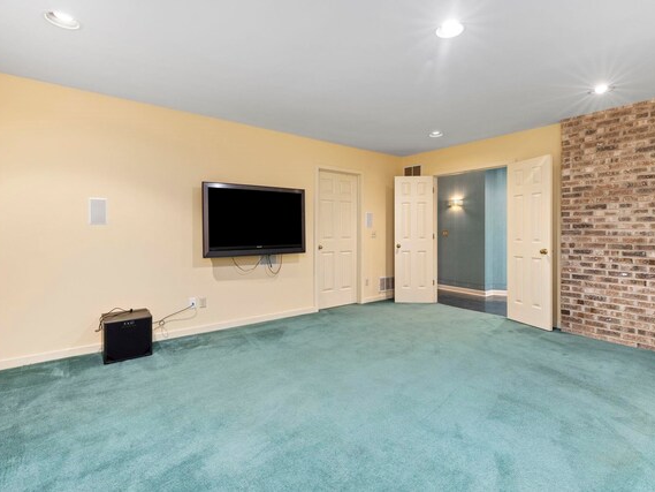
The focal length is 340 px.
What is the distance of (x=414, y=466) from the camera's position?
5.63ft

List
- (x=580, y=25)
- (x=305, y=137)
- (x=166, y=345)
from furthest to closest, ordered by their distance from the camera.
(x=305, y=137)
(x=166, y=345)
(x=580, y=25)

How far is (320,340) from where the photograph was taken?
3721 millimetres

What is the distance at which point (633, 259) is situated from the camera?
343 centimetres

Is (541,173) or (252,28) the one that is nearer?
(252,28)

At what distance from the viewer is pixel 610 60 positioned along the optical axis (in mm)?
2573

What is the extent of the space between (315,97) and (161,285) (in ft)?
8.46

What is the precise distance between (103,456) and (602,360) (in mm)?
3945

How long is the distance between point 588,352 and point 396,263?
289 cm

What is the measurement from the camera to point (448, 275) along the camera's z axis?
22.8ft

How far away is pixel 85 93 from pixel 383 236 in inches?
173

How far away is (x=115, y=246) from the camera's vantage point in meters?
3.48

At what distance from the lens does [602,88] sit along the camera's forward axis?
3064 millimetres

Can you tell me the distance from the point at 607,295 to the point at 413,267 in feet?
8.44

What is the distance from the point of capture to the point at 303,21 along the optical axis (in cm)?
217

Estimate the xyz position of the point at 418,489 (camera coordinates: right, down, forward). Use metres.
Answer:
(0.42, 1.13, 1.56)

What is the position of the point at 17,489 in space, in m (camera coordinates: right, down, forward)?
(-1.44, 1.13, 1.63)

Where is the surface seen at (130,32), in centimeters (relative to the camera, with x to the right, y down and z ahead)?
(-133, -145, 234)

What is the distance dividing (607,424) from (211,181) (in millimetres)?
4123

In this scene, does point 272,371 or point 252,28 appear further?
point 272,371

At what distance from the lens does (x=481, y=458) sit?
1762mm

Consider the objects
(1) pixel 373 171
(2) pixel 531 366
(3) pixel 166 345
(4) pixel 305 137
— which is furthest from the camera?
(1) pixel 373 171

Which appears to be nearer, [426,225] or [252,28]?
[252,28]
